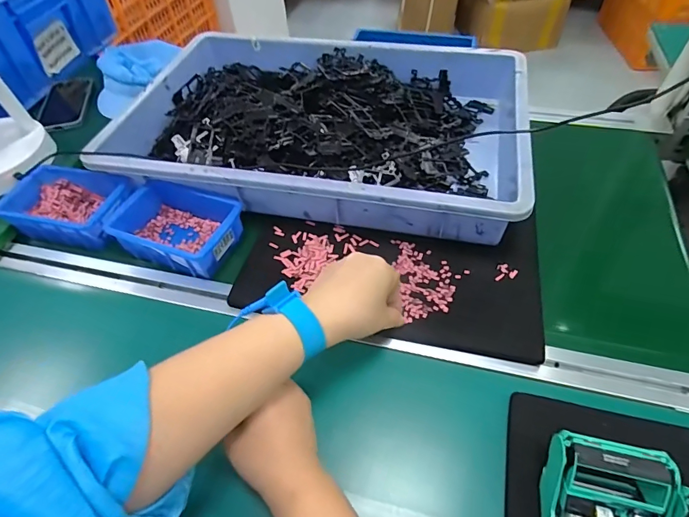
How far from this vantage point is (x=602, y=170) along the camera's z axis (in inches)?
29.61

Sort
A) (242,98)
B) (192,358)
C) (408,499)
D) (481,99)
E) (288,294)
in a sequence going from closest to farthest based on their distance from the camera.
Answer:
(192,358), (288,294), (408,499), (242,98), (481,99)

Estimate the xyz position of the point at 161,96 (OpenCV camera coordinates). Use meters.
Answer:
(-0.280, -0.248, 0.625)

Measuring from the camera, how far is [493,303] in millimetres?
444

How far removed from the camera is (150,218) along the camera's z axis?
54.0 centimetres

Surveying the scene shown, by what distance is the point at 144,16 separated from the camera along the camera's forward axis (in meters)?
1.12

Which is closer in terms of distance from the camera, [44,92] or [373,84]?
[373,84]

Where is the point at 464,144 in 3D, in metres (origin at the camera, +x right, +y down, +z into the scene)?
(0.174, -0.165, 0.592)

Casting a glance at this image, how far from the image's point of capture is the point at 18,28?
2.070 ft

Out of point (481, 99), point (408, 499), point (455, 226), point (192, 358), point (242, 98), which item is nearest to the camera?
point (192, 358)

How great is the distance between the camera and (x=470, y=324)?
0.43 meters

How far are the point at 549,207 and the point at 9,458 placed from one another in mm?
926

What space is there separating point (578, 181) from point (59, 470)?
2.909 feet

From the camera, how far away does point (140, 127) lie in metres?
0.60

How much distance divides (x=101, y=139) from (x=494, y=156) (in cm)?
54.2

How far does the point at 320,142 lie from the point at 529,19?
1.85 metres

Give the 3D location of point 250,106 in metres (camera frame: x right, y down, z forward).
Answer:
(-0.131, -0.213, 0.570)

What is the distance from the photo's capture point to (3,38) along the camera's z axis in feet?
2.03

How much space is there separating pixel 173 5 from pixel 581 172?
1202 millimetres

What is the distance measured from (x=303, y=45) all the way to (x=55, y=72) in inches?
17.81

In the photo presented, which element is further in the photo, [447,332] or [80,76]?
[80,76]

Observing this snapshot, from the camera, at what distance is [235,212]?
0.49m

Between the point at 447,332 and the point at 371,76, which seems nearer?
the point at 447,332
